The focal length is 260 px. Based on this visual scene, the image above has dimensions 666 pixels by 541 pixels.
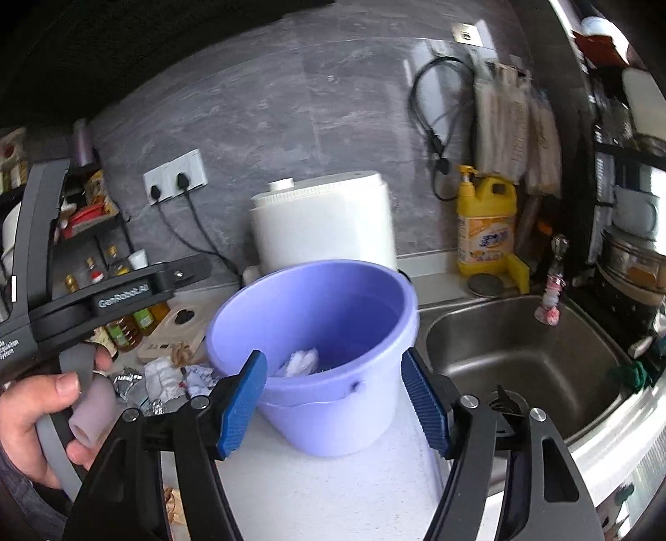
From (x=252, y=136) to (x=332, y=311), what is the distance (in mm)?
401

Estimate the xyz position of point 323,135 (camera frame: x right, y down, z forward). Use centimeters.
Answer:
(-1.9, -30.3, 45.4)

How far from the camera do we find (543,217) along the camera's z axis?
1.451 feet

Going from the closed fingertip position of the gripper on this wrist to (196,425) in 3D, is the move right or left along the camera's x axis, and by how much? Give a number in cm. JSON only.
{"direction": "left", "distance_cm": 4.1}

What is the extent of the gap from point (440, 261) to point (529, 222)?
0.259 m

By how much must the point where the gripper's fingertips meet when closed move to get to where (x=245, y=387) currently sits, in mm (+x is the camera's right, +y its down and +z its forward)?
(-34, 2, -42)

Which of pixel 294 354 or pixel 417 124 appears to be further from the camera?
pixel 417 124

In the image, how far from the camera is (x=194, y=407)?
0.219 ft

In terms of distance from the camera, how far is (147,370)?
0.365 m

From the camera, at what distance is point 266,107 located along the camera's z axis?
0.422 metres

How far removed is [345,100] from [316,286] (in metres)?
0.390

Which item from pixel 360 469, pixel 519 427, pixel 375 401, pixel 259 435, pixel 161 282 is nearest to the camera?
pixel 519 427

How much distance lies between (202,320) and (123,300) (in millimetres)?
477

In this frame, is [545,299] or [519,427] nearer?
[519,427]

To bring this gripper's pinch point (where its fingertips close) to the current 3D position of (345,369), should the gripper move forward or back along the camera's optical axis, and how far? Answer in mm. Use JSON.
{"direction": "forward", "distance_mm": 24}

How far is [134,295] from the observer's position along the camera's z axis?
0.311 feet

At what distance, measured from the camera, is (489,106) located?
34.7cm

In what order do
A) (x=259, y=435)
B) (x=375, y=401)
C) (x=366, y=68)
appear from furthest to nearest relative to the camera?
(x=366, y=68)
(x=259, y=435)
(x=375, y=401)

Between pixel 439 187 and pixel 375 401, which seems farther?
pixel 439 187

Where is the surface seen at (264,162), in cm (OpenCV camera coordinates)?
(-14.2, -25.8, 47.8)

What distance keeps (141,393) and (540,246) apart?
910 millimetres

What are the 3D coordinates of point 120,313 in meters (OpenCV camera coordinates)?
(-0.096, 0.013, 0.086)

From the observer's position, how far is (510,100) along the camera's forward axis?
31.5cm

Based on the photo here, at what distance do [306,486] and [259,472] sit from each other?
0.200ft

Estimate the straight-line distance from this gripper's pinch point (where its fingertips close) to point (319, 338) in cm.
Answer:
22.7

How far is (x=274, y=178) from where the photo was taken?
49.6cm

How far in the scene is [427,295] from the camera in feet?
1.636
